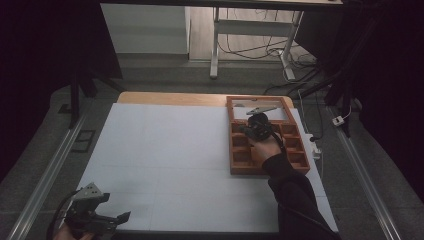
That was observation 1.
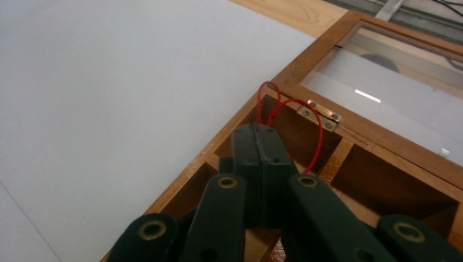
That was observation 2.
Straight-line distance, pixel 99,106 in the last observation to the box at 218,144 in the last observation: 15cm.
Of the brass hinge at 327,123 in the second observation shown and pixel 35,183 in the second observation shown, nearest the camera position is the brass hinge at 327,123 in the second observation shown.
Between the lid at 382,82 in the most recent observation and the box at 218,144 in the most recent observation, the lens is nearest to the box.
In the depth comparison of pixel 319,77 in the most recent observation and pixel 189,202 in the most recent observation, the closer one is pixel 189,202 in the most recent observation.
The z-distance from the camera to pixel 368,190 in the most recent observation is 16cm.
